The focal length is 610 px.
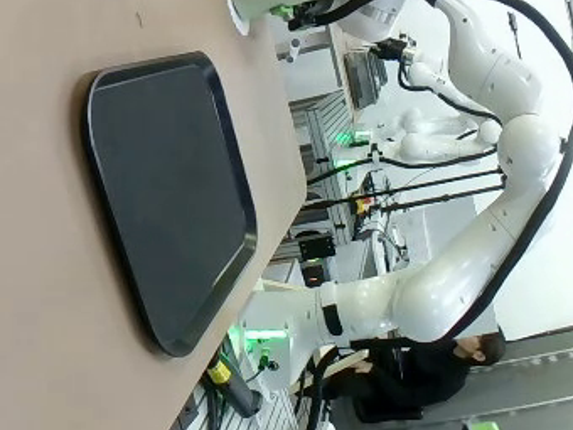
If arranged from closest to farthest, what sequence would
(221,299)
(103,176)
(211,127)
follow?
1. (103,176)
2. (221,299)
3. (211,127)

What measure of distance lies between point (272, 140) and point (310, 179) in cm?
151.7

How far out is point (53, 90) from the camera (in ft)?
1.421

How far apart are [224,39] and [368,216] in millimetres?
2137

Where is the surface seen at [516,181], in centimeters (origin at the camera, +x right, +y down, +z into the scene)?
(39.0, -5.8, 98.8)

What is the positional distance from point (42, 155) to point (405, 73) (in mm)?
2240

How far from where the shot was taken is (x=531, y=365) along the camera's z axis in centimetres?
433.0

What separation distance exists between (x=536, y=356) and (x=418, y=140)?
272.8cm

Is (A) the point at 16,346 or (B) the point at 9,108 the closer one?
(A) the point at 16,346

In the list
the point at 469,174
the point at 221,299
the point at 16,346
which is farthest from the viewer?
the point at 469,174

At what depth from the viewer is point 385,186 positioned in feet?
9.396

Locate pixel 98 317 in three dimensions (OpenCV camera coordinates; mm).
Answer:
(-143, 77, 444)

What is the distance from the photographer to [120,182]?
0.504 metres

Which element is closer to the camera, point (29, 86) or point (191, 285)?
point (29, 86)

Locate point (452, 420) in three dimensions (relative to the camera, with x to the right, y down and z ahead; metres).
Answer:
(1.165, 1.449, 4.034)

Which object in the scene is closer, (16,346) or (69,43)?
(16,346)

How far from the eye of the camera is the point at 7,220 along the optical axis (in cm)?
36.3

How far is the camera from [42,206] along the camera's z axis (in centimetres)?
40.3

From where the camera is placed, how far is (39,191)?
400 mm

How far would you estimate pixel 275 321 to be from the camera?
108.4 cm

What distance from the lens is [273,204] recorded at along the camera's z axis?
941 millimetres

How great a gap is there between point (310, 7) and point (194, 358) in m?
0.671

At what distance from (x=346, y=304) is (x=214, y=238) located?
17.45 inches
